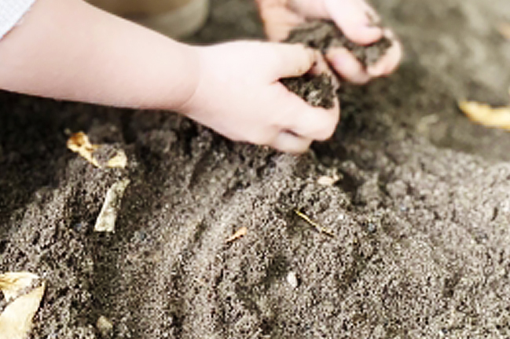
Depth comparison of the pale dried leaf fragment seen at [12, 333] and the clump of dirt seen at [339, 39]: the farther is the clump of dirt.
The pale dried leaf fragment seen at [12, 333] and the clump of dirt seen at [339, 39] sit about 23.0 cm from each other.
